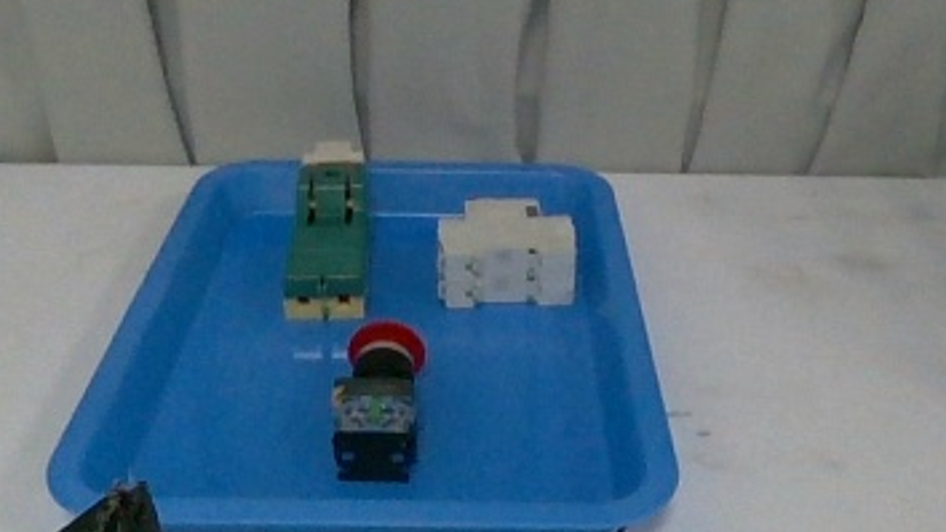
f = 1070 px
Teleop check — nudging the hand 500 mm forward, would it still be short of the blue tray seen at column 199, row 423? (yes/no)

no

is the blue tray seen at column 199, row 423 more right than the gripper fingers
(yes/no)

no

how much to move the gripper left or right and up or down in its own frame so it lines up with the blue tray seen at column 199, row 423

left 142 mm / down 248 mm

